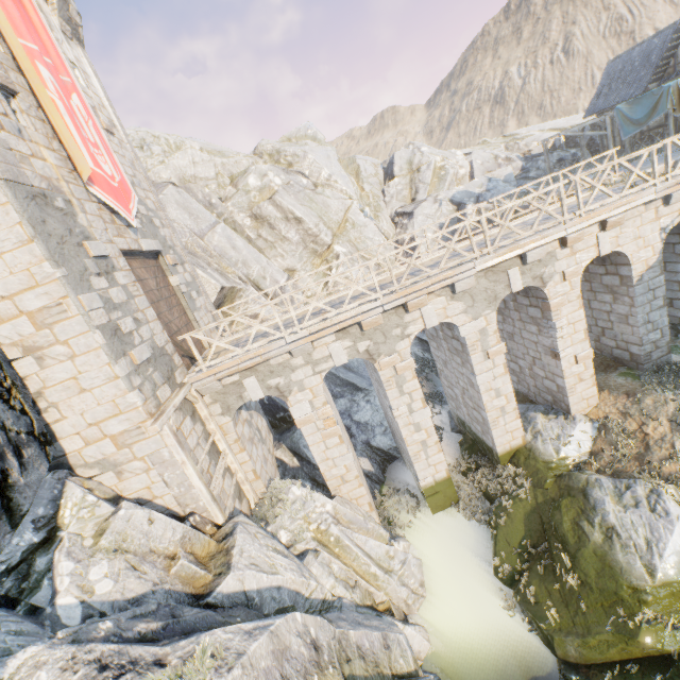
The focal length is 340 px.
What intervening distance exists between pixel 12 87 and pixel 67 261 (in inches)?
166

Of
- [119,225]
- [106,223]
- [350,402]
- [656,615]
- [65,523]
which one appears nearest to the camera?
[65,523]

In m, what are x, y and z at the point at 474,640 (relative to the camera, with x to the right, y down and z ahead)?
(3.50, 7.81, 8.84)

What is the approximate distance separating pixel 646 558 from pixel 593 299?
8.98m

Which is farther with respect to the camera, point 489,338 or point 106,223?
point 489,338

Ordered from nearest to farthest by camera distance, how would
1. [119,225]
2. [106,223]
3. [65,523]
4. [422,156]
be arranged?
[65,523] → [106,223] → [119,225] → [422,156]

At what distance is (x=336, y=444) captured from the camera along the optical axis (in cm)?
1126

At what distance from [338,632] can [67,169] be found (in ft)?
39.5

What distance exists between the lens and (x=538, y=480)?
11172 mm

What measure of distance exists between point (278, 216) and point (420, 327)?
1764 centimetres

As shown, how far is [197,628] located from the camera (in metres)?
5.45

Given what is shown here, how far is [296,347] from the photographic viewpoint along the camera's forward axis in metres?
9.98

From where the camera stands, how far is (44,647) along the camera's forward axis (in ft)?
13.2

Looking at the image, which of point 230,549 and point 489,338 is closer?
point 230,549

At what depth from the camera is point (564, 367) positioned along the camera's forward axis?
1175cm

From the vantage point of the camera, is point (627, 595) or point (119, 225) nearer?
point (627, 595)

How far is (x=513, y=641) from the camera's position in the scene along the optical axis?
855 centimetres

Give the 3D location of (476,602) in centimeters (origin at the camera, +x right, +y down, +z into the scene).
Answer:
(384, 740, 957)

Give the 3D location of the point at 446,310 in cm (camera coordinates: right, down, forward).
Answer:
(334, -91, 1062)

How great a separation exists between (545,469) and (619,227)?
26.6ft

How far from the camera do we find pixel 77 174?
875 centimetres

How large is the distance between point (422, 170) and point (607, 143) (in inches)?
516

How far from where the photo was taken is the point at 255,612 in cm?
667
